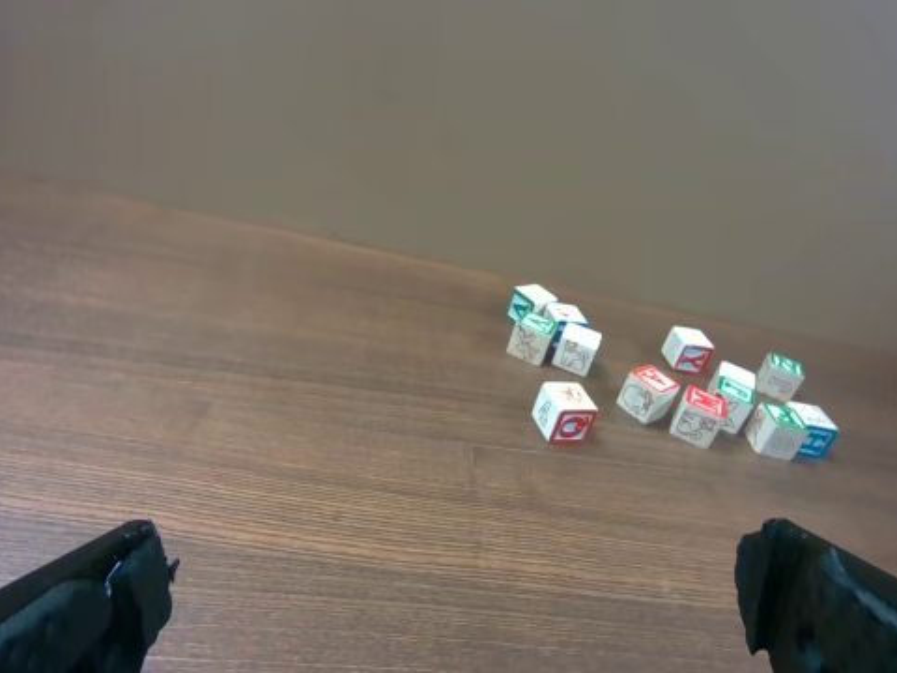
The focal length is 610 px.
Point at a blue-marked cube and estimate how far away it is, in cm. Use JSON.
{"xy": [821, 438], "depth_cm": 46.8}
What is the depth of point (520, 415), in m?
0.436
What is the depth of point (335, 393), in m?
0.407
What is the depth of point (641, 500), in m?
0.388
